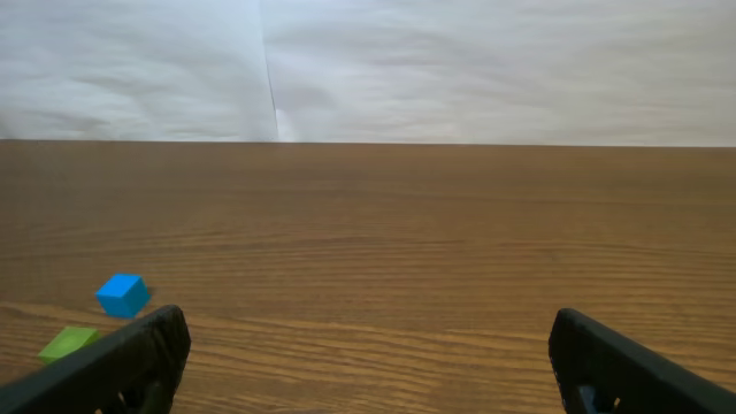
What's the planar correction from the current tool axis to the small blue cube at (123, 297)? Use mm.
211 to the left; 142 down

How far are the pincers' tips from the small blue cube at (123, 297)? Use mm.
305

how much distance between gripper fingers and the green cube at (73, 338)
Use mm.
291

